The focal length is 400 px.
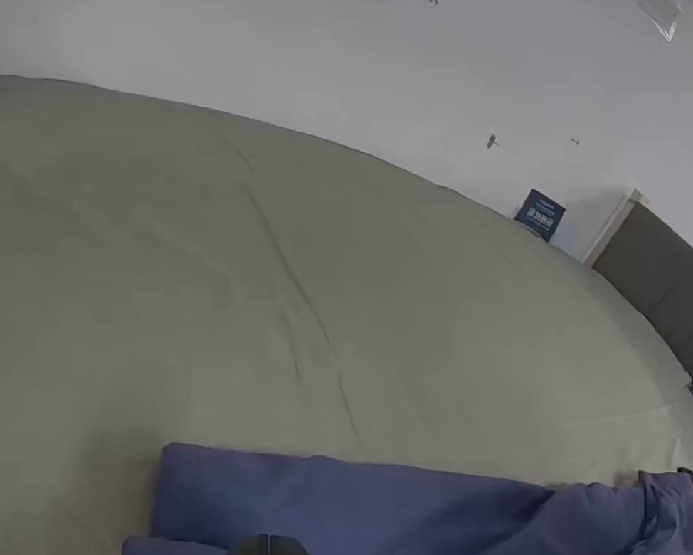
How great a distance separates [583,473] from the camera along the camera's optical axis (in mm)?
365

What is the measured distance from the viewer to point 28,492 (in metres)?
0.142

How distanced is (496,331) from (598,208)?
45.44 inches

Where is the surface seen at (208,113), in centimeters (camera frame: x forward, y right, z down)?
(87.1, -29.8, -39.5)

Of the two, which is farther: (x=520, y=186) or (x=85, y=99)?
(x=520, y=186)

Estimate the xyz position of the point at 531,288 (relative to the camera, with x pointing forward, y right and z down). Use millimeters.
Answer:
(743, 357, 7)

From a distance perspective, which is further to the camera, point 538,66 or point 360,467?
point 538,66

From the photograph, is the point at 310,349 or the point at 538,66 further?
the point at 538,66

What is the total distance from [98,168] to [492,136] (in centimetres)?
106.6

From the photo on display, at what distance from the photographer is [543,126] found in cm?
114.7

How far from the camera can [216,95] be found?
0.972 meters

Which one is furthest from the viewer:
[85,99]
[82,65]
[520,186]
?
[520,186]

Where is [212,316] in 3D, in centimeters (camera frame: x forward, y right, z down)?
(30.7, -10.6, 2.9)

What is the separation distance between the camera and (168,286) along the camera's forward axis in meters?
0.314

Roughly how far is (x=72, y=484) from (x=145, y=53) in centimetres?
105.5

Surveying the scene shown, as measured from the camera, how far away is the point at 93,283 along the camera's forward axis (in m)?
0.282

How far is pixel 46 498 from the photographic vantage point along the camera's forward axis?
0.145m

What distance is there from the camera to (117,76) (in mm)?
879

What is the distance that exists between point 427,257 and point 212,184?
12.57 inches

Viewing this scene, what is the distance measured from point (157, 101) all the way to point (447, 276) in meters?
0.754

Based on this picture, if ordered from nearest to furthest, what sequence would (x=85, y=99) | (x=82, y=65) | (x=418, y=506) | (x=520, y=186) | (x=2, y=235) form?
(x=418, y=506)
(x=2, y=235)
(x=85, y=99)
(x=82, y=65)
(x=520, y=186)

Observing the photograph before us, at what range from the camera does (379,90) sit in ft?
3.407

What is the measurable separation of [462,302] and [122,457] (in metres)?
0.453
